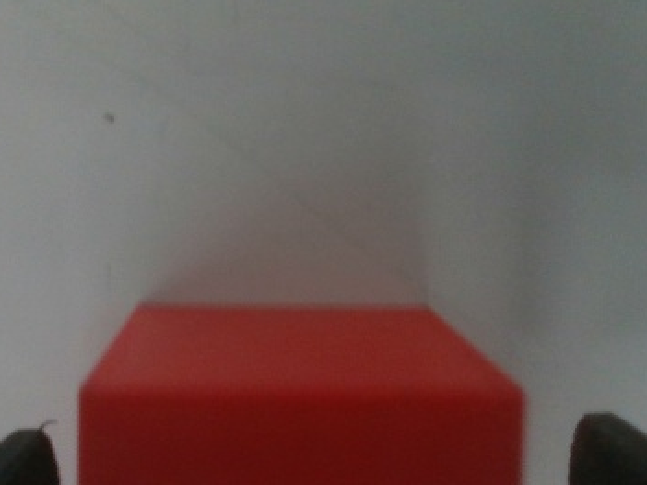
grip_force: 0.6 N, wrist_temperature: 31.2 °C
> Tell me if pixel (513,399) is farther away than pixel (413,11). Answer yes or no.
no
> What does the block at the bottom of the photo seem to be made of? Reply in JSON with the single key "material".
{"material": "plastic"}
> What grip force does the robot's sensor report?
The reported grip force is 0.6 N.
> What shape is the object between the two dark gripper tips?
It is a box-like block with flat faces and straight edges.
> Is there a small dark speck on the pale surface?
Yes, there is.
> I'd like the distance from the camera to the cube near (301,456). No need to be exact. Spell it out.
one hundred four millimetres
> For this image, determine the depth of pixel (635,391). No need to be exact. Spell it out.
one hundred fifty-six millimetres
